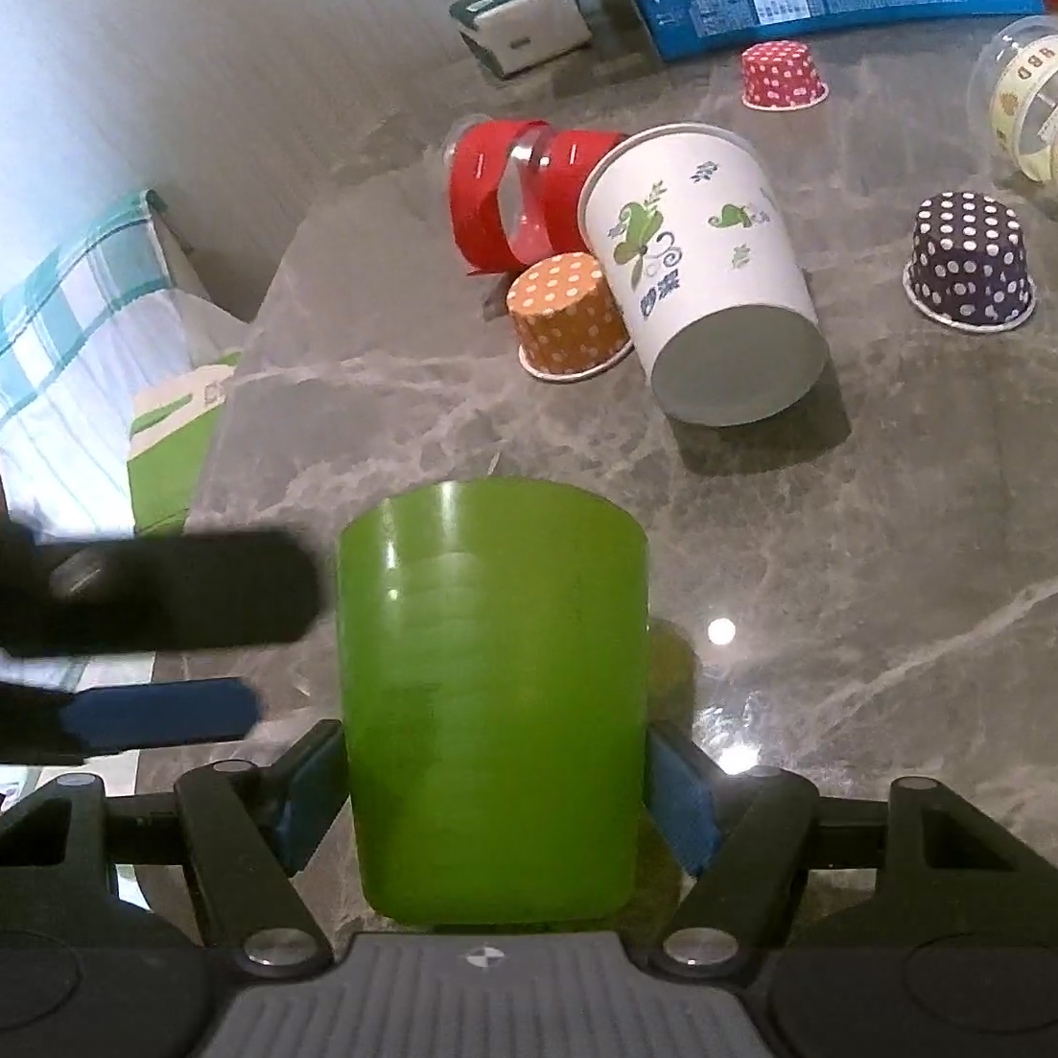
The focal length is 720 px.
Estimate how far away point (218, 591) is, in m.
0.096
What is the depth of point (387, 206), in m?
0.414
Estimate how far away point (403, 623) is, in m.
0.117
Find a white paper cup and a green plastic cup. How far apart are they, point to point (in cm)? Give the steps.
White paper cup: at (682, 223), depth: about 17.7 cm
Green plastic cup: at (495, 599), depth: about 11.4 cm
Gap in the image plane: about 11.3 cm
Depth gap = 17.7 - 11.4 = 6.3 cm
Distance = sqrt(gap in the image plane^2 + depth gap^2) = sqrt(11.3^2 + 6.3^2) = 12.9 cm
